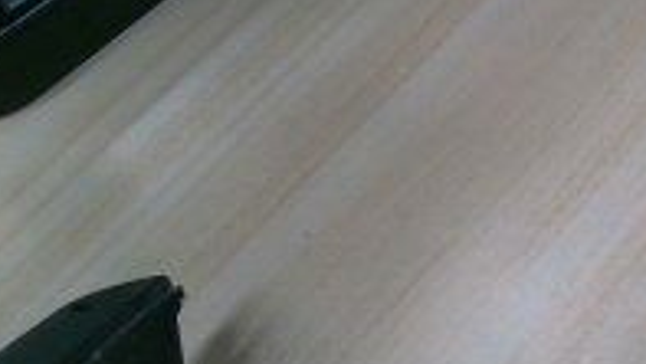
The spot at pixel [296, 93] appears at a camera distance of 0.127 meters.
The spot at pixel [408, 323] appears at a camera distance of 0.102 meters.
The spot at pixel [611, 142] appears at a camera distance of 0.113 meters.
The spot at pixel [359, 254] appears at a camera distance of 0.109 meters.
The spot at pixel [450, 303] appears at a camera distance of 0.102 meters.
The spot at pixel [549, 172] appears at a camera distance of 0.111 meters.
